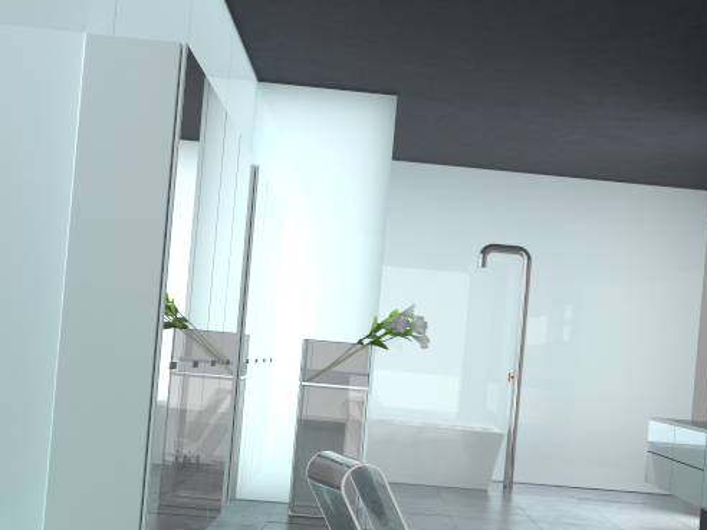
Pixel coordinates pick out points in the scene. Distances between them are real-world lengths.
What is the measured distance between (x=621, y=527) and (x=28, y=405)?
26.2 ft

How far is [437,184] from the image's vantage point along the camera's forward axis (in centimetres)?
1551

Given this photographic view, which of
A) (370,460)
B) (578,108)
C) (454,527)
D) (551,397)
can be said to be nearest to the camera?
(454,527)

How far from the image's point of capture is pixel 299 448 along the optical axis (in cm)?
1072

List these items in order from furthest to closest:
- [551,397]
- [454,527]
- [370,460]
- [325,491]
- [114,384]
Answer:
1. [551,397]
2. [370,460]
3. [454,527]
4. [325,491]
5. [114,384]

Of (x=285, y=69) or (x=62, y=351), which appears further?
(x=285, y=69)

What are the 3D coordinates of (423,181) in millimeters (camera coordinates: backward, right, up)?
(-15522, 850, 1003)

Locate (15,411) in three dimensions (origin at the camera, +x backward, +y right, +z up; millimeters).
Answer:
(-4559, -1183, -518)

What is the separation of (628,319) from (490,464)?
8.96 ft

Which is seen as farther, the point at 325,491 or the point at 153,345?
the point at 325,491

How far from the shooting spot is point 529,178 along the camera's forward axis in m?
15.5

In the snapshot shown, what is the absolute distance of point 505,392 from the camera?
15.3 meters

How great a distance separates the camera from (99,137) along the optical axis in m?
5.17

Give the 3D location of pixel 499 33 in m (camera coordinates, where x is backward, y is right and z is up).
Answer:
(-9.25, 1.05, 1.66)

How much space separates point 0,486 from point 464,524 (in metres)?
6.98

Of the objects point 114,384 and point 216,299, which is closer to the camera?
point 114,384

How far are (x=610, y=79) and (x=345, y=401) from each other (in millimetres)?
3434

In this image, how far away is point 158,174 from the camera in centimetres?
515

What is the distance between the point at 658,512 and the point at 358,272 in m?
4.39

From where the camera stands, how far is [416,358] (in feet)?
50.4

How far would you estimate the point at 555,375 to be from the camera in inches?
604

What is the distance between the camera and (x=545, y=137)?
13.1 m

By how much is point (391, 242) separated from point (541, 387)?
2.53 metres
